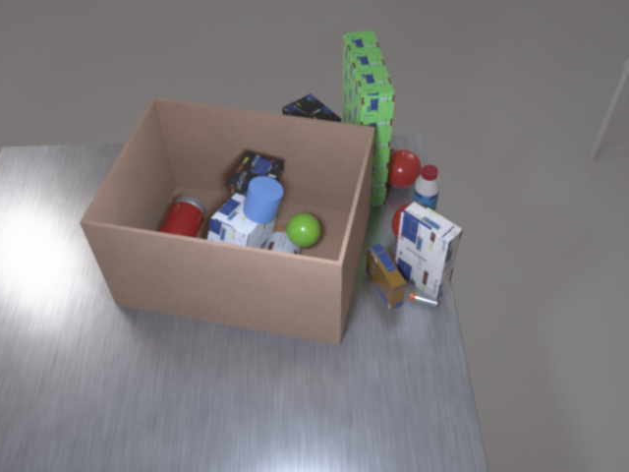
depth of the battery at <424, 299>
Use centimetres. Write numbers in words.
One hundred fifteen centimetres.
Is the surface at <156, 196> nearer the camera than the cylinder at <262, 200> is?
No.
Where along the depth axis is the box at <369, 100>, counting from the camera (centimetres)? Write numbers in words.
One hundred ten centimetres.
